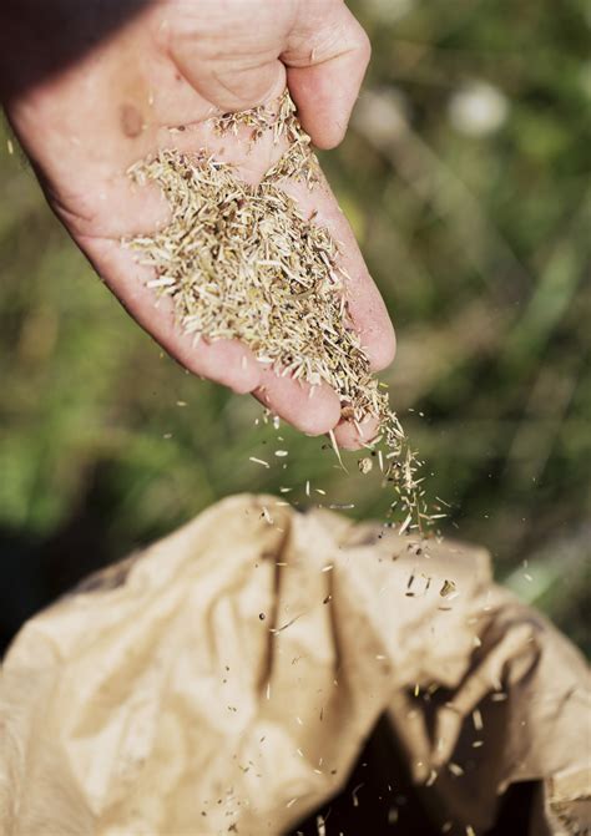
The distance between the lens and the pile of seed in palm near x=271, y=279 is 20.1 inches.
